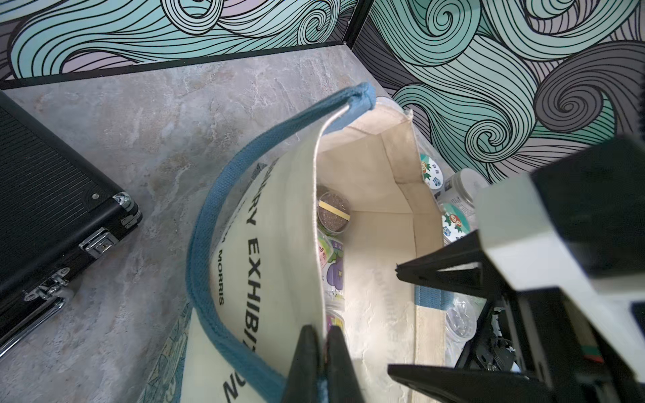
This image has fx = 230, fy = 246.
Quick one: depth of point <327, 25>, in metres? 0.650 metres
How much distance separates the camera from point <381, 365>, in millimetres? 263 millimetres
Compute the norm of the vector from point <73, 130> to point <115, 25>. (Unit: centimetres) 18.4 centimetres
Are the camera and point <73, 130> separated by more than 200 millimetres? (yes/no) yes
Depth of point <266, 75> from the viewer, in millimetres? 517 millimetres
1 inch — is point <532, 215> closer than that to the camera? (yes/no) no
